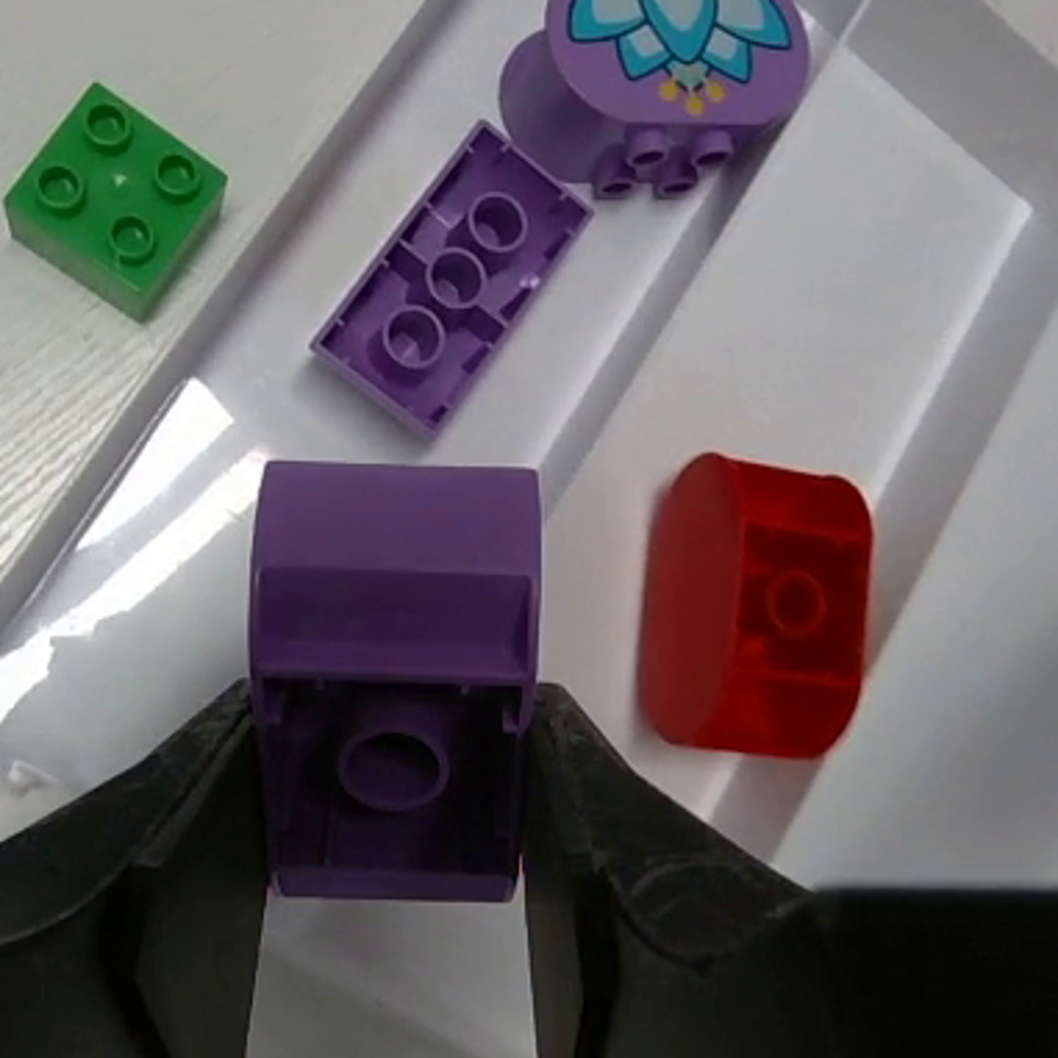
If arms enter from the left and right edges of the photo and the nearer arm always does the grasp, should the left arm take the green brick at (x=115, y=201)? Yes
If paper is unrolled rightward across the image from beyond both, which of the green brick at (x=115, y=201) or the purple brick at (x=454, y=276) vanishes under it second? The purple brick
